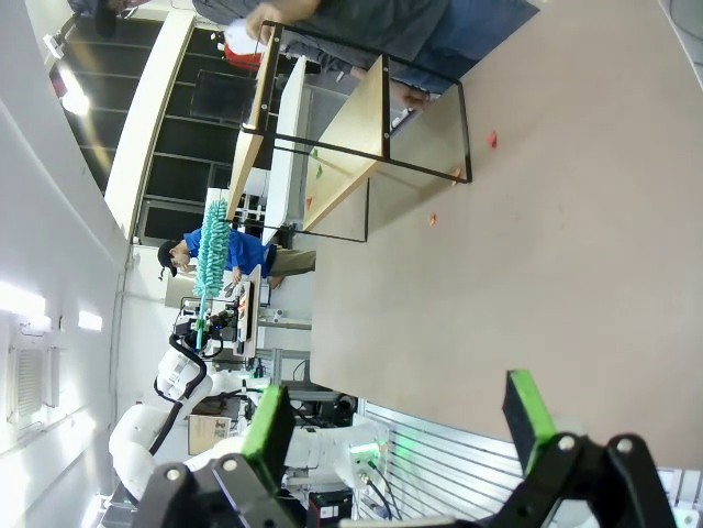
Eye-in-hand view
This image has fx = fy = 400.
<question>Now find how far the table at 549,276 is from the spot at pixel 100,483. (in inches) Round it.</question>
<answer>211</answer>
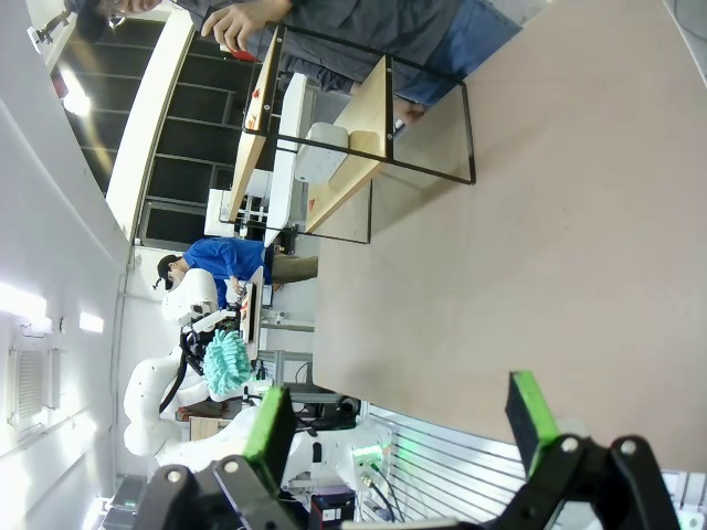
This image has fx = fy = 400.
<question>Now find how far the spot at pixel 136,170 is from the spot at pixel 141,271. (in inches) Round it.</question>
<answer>56</answer>
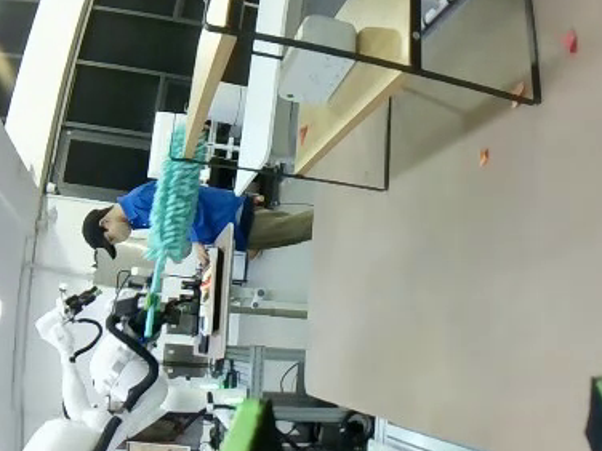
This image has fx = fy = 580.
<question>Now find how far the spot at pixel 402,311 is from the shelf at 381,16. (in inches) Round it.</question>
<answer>16</answer>
